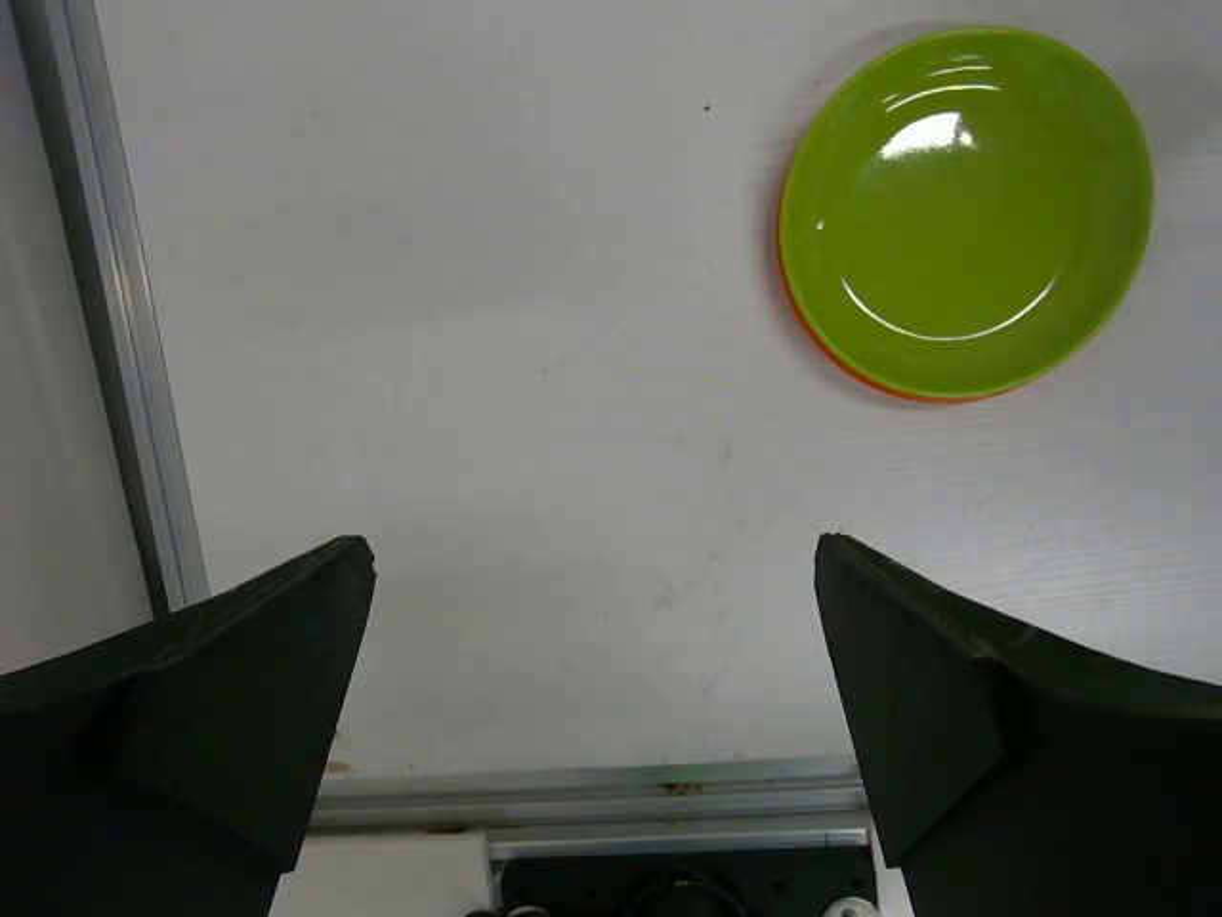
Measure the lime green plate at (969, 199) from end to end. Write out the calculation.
True size ≈ 15.0 cm
Edge pixels: (841, 88), (1089, 337)
Size in the image = √((1089 − 841)² + (337 − 88)²) = 351 px
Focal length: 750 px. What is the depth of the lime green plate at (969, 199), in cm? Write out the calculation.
Distance from the camera = focal length × true size / size in the image = 750 × 15.0 / 351 = 32.1 cm
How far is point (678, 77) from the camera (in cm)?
33.5
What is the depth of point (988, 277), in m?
0.327
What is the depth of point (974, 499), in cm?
35.1
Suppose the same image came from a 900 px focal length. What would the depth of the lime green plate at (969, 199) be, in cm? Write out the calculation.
Distance from the camera = focal length × true size / size in the image = 900 × 15.0 / 351 = 38.5 cm
